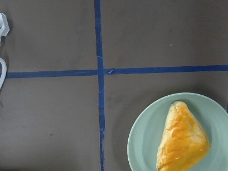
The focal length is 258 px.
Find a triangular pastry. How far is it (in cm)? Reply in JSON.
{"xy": [182, 140], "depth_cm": 43.2}
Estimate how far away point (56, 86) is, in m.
0.452
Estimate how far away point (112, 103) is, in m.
0.463
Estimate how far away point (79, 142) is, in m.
0.475
